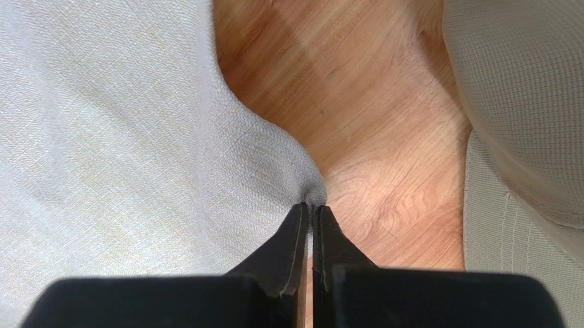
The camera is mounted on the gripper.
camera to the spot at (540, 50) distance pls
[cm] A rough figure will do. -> Depth: 7 cm.
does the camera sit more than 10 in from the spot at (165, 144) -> no
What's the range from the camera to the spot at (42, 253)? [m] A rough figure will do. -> It's 0.23 m away.
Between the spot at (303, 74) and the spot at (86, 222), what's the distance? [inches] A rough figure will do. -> roughly 6 in
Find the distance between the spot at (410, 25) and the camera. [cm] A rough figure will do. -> Maybe 13 cm.
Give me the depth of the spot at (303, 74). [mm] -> 150 mm or so.
